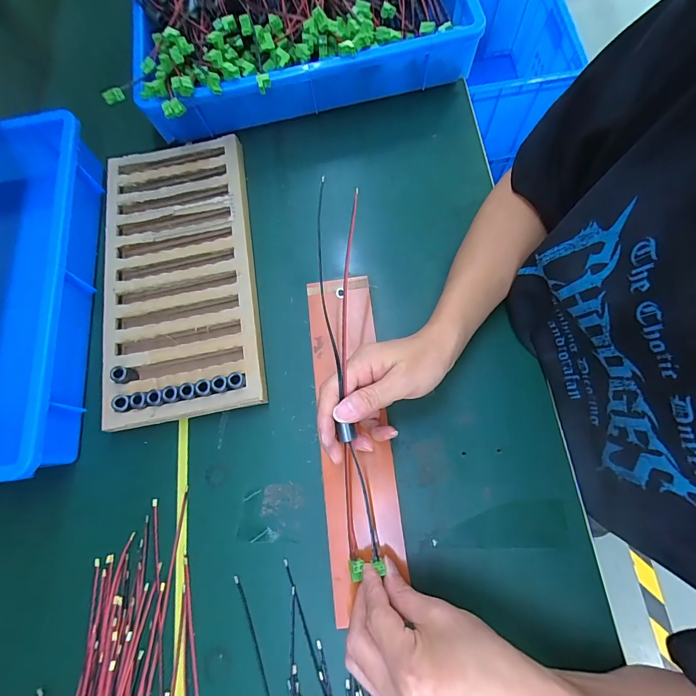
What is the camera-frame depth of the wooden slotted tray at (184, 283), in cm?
45.3
